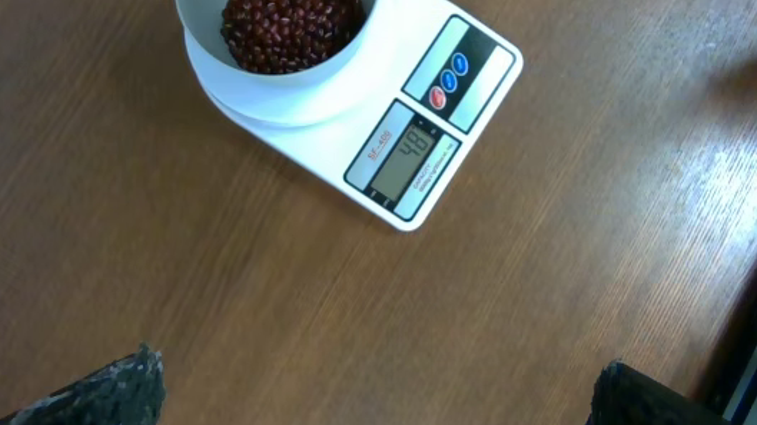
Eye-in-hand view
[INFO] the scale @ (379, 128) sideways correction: Left: 4 mm
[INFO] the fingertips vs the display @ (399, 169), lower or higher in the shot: Lower
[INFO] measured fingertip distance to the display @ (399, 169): 234 mm
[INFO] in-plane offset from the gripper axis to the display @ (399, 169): Right: 10 mm, down: 36 mm
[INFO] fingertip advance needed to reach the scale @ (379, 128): 243 mm
